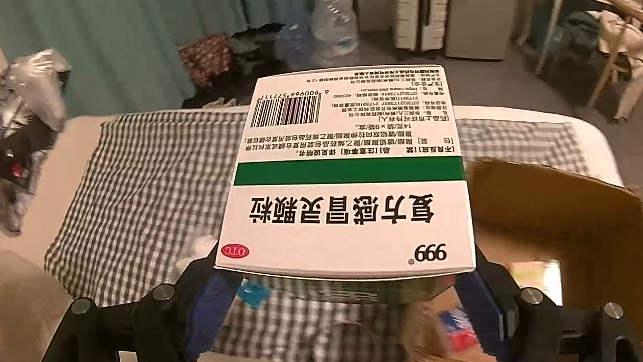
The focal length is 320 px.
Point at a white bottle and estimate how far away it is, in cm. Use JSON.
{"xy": [333, 21], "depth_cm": 147.4}
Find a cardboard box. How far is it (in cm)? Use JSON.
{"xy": [347, 201], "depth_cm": 7.9}
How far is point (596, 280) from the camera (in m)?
0.316
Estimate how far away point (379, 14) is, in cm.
191.7
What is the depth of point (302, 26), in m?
1.650
